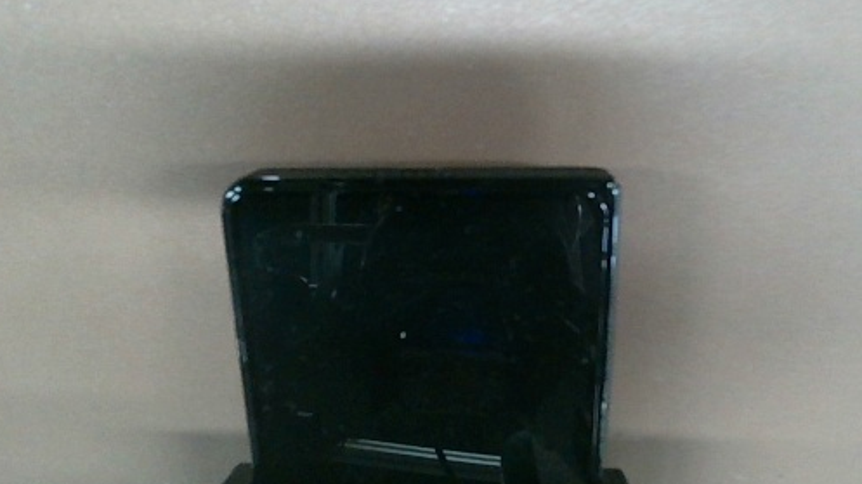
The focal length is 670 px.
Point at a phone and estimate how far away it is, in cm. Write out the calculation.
Location: (424, 307)
Opposite edges: (248, 415), (604, 415)
Size in pixels = 604 - 248 = 356 px
Actual size ≈ 6.7 cm
Distance = focal length * actual size / size in pixels = 670 * 6.7 / 356 = 12.6 cm
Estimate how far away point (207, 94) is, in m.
0.132
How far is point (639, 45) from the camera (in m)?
0.127
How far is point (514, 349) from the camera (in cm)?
12.0
